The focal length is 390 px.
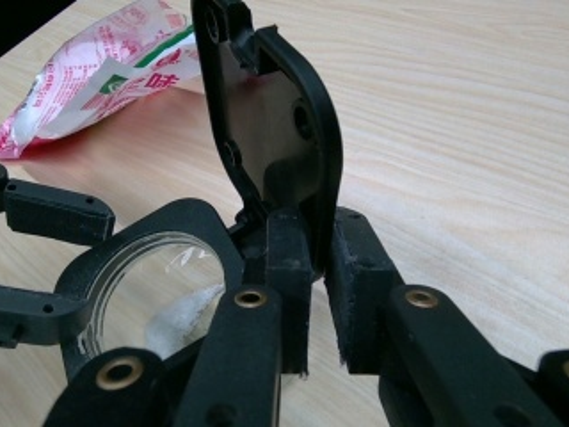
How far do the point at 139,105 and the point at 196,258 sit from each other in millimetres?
168

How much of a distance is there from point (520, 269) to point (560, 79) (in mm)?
153

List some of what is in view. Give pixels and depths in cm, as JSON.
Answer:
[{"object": "lid", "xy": [278, 134], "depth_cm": 9.5}]

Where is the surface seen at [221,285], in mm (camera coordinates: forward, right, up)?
(232, -38, -43)

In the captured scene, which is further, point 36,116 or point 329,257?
point 36,116

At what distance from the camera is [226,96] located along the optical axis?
0.117m

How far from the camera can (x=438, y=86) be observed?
0.285m

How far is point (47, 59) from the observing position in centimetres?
40.5

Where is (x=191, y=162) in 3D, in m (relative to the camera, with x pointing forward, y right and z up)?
(0.290, -0.070, 0.038)

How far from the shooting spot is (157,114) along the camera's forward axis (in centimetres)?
32.4

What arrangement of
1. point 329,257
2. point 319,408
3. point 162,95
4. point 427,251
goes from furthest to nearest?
point 162,95
point 427,251
point 319,408
point 329,257

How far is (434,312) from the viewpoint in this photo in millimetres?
67

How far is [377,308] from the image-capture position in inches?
3.01

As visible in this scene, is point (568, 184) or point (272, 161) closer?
point (272, 161)

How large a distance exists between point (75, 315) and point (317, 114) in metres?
0.105

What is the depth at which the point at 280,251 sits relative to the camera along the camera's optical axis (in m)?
0.082

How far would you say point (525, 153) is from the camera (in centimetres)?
24.3

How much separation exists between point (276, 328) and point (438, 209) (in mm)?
195
